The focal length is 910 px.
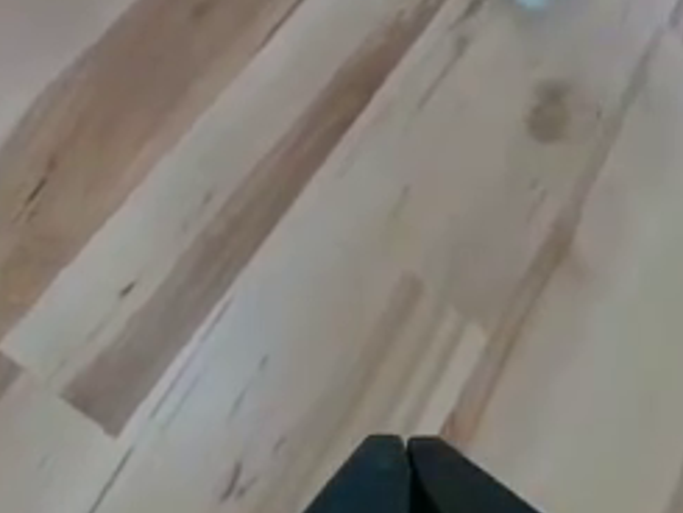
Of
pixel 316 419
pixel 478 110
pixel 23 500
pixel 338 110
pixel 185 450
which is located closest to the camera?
pixel 23 500

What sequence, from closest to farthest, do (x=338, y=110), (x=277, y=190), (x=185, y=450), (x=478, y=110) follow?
(x=185, y=450) < (x=277, y=190) < (x=338, y=110) < (x=478, y=110)

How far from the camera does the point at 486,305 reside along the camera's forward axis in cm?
34.0

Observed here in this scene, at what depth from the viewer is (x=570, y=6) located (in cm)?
42.4

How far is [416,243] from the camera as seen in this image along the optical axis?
33.8cm

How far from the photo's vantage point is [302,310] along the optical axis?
0.31 meters

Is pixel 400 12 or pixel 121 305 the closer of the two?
pixel 121 305

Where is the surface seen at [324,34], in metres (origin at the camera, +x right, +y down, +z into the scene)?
(-0.007, -0.086, 0.359)

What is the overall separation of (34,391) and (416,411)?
12.7 cm

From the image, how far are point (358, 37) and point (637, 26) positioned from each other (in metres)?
0.15

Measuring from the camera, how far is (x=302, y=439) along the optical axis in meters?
0.29

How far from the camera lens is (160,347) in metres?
0.28

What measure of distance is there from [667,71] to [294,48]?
19.4 cm

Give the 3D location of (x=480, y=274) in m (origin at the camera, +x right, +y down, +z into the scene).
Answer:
(0.053, 0.007, 0.344)

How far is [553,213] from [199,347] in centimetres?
16.3

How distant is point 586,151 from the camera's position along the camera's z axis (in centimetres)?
39.2

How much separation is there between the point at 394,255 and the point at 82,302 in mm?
114

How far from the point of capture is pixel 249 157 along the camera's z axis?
323 millimetres

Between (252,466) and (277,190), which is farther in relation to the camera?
(277,190)

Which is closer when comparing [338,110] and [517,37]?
[338,110]

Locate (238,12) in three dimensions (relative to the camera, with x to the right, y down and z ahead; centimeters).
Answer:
(-3.9, -9.1, 34.6)

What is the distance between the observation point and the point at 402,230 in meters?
0.34

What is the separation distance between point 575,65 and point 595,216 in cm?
7.5
